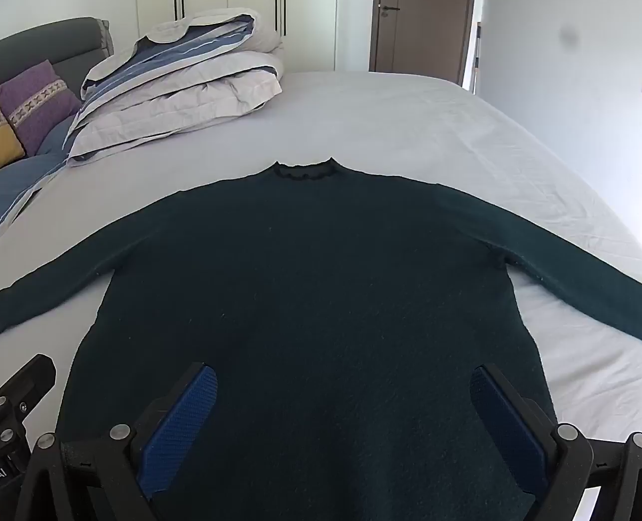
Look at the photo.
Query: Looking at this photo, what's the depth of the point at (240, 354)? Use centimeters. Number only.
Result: 25.5
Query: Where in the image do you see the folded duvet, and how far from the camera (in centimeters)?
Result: (176, 83), 62.7 centimetres
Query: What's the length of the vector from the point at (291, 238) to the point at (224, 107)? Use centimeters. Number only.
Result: 49.5
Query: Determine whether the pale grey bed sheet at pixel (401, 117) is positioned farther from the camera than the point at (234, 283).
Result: yes
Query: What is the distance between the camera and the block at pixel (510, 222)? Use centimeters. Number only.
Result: no block visible
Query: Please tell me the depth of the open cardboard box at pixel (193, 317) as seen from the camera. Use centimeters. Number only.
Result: open cardboard box not visible
